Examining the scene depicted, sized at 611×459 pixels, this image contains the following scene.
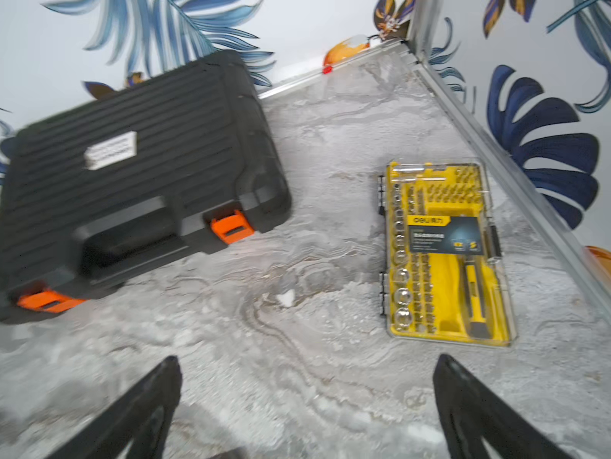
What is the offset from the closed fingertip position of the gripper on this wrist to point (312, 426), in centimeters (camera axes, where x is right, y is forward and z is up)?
(0.5, 16.2, -13.3)

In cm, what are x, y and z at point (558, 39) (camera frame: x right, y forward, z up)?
(24.9, 24.3, 17.4)

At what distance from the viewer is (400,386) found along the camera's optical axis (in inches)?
10.21

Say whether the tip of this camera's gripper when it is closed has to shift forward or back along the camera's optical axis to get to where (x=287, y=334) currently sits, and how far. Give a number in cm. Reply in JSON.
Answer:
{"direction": "forward", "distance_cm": 20.0}

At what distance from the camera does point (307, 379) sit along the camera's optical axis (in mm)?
275

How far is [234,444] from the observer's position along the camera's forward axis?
0.261 m

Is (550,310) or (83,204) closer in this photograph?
(550,310)

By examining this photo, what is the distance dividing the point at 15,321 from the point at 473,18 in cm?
68.6

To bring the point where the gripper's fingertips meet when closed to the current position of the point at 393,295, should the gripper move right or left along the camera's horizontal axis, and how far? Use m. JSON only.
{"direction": "right", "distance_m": 0.089}

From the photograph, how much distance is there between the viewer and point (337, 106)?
0.427 meters

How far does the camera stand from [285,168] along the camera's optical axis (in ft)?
1.287

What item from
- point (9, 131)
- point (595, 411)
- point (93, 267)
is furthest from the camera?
point (9, 131)

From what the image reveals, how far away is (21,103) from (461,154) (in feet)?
2.199

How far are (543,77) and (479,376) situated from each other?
0.302 metres

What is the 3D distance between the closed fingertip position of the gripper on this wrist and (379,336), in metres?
0.208

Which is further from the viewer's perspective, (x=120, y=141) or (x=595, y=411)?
(x=120, y=141)

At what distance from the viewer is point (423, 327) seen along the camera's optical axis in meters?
0.251

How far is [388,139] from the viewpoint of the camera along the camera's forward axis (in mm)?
382

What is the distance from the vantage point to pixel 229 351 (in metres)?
0.299

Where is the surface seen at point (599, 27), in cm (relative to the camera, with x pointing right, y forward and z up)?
(25.4, 21.2, 16.2)

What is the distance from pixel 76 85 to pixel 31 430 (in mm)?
443

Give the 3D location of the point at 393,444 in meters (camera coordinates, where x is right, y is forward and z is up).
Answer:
(0.084, 0.243, -0.188)

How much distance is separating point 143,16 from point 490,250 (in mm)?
547

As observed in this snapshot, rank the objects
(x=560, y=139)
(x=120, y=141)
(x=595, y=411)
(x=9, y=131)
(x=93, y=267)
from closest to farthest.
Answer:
(x=595, y=411), (x=560, y=139), (x=93, y=267), (x=120, y=141), (x=9, y=131)

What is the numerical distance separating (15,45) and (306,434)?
58.9 centimetres

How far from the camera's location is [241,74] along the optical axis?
382 millimetres

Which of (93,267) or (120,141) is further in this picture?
(120,141)
